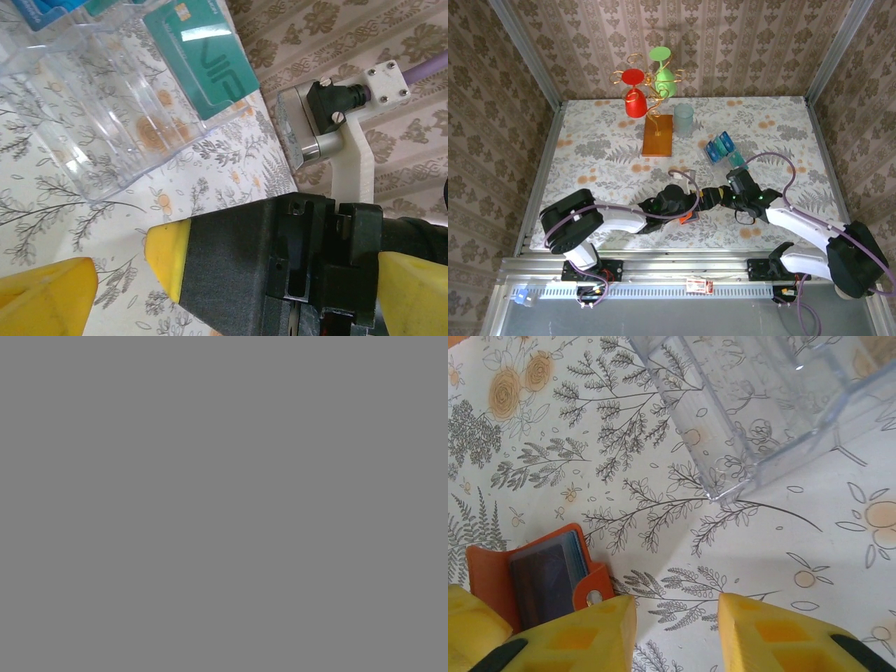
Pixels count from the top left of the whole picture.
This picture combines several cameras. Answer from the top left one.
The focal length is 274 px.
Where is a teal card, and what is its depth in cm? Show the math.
Location: (199, 57)
Opposite edges: (171, 70), (234, 34)
Span in the image = sqrt((234 - 171)^2 + (70 - 34)^2) = 73 px
Physical span ≈ 5.6 cm
Depth = focal length * physical span / span in the image = 274 * 5.6 / 73 = 21.0 cm
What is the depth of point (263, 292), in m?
0.11
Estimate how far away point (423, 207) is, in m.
0.48
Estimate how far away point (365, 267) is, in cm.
9.3
